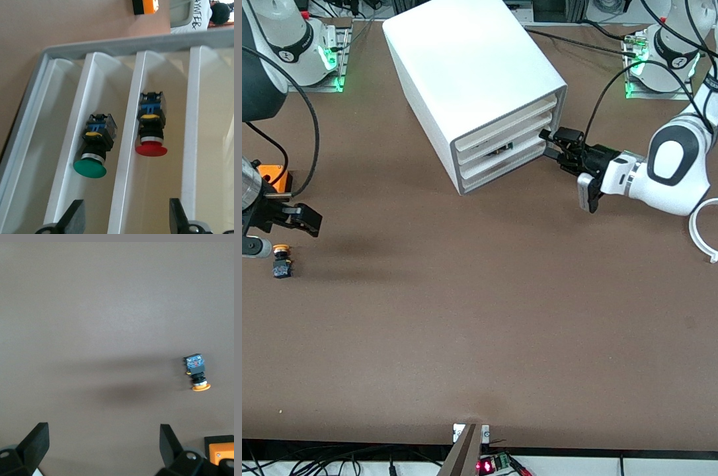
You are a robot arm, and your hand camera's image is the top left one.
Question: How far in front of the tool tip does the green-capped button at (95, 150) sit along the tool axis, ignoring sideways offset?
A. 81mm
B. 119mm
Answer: A

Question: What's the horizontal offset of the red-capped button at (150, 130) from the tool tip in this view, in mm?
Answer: Right 20mm.

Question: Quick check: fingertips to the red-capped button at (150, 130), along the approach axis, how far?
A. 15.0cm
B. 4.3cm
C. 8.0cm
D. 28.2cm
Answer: C

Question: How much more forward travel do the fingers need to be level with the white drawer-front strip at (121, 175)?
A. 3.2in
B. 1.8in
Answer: B

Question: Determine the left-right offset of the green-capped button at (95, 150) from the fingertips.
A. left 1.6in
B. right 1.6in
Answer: A

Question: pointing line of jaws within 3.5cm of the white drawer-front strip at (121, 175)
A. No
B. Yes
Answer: B

